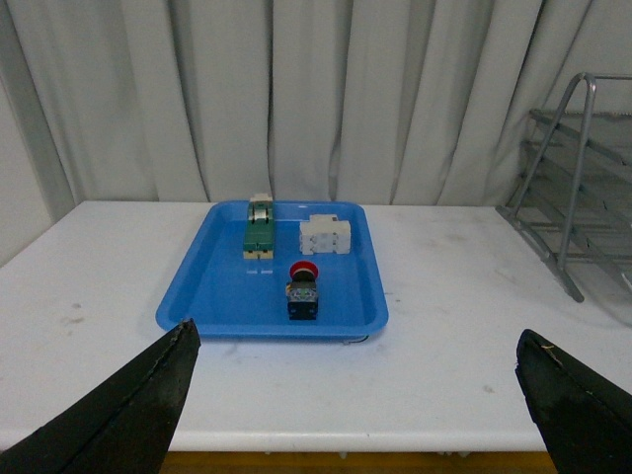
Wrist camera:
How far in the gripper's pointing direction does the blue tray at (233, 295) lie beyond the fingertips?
approx. 34.3 cm
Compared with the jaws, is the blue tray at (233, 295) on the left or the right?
left
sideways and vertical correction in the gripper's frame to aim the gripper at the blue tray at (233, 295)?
11.8 cm left, 25.5 cm down
